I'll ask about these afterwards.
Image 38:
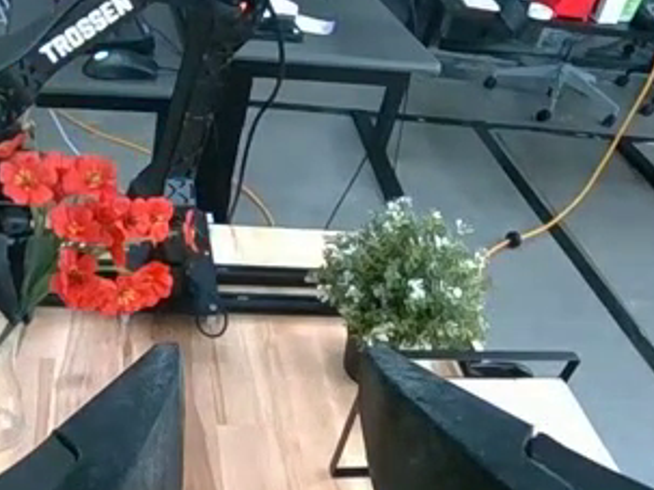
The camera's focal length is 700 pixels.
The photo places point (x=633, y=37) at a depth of eight feet.
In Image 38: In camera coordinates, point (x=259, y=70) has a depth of four feet.
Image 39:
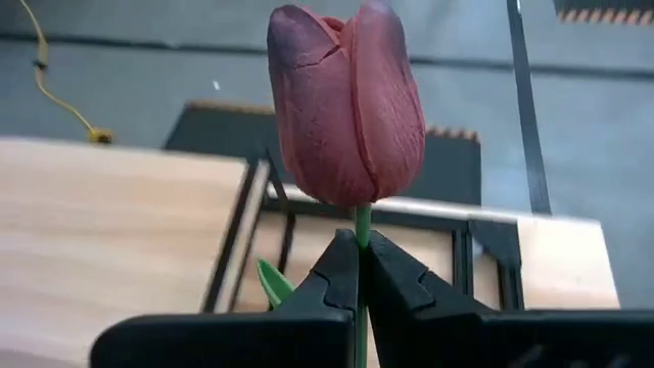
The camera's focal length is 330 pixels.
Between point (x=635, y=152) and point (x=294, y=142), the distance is six feet.
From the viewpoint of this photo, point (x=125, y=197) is one foot away.
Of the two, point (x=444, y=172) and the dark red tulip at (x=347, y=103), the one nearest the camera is the dark red tulip at (x=347, y=103).
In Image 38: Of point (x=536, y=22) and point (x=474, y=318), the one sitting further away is point (x=536, y=22).
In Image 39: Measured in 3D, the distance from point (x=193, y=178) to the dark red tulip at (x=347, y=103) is one foot.
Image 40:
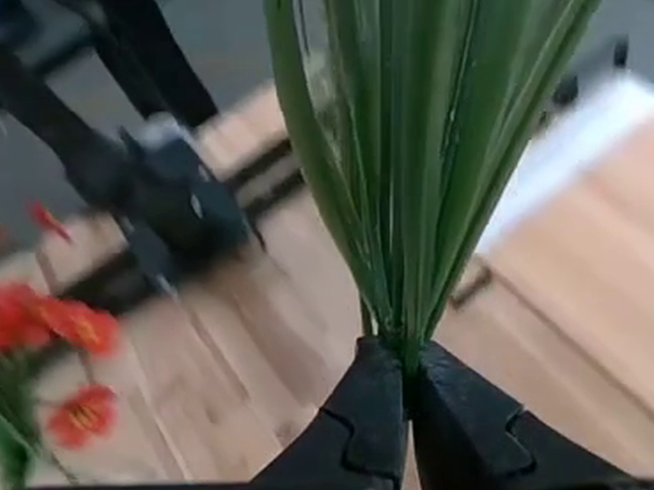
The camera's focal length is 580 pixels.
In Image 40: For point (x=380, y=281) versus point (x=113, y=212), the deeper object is point (x=113, y=212).
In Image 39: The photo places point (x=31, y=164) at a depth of one foot.
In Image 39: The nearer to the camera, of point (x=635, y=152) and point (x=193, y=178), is point (x=193, y=178).
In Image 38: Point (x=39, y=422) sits two feet from the camera.
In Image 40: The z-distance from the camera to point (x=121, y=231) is two feet.
